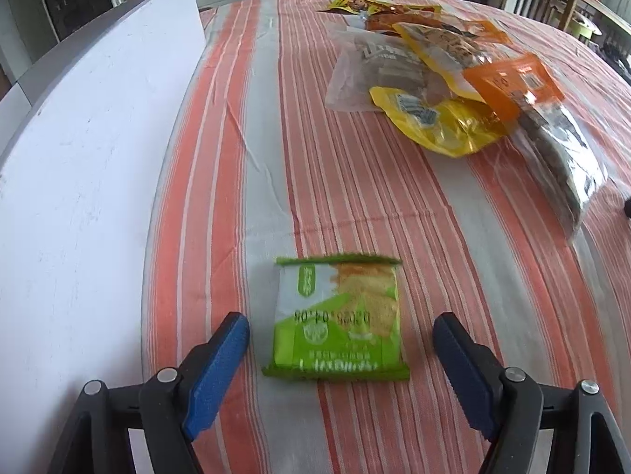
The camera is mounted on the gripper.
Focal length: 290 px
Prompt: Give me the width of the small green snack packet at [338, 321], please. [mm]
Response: Roughly 51 mm.

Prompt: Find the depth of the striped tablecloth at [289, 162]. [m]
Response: Roughly 0.159 m.

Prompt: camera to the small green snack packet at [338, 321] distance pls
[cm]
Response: Roughly 11.1 cm.

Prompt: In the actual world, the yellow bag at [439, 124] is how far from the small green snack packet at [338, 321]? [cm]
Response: Roughly 11.5 cm.

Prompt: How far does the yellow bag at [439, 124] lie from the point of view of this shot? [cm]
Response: Roughly 14.3 cm.

